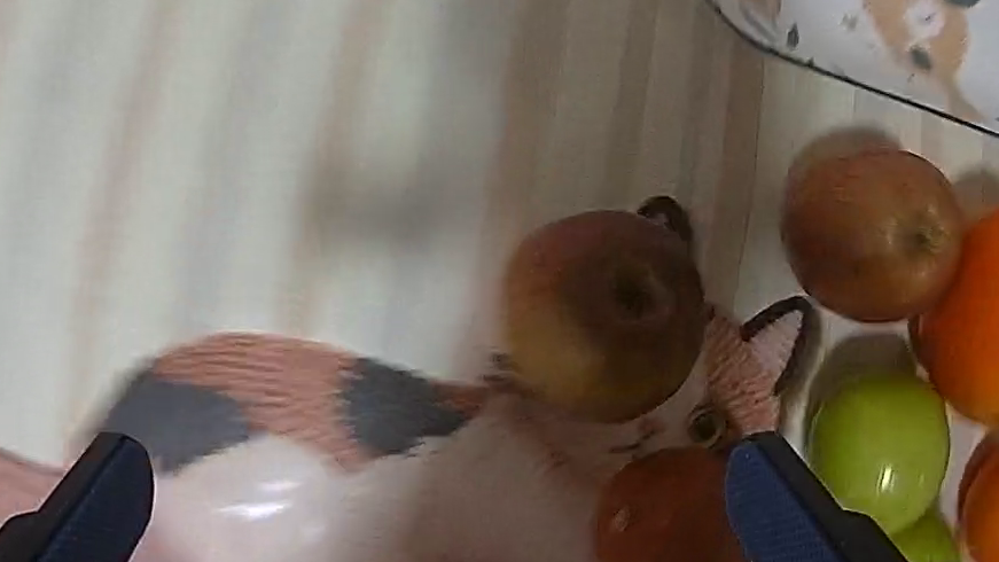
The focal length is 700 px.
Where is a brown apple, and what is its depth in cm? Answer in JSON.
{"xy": [603, 313], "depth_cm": 18.1}
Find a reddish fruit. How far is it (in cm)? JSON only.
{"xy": [665, 540], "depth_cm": 18.7}
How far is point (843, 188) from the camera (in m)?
0.203
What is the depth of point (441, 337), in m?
0.236
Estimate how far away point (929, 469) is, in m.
0.183
